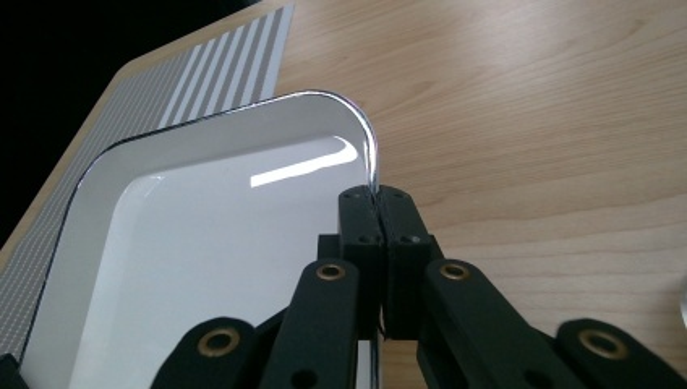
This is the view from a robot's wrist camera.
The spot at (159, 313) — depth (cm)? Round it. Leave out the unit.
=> 15
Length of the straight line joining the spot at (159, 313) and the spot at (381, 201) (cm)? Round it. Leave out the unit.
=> 11
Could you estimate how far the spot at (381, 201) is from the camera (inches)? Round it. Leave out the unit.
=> 4
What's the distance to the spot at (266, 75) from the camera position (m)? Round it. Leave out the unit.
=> 0.34
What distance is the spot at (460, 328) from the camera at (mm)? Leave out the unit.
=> 56
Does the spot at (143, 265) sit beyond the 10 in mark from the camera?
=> No
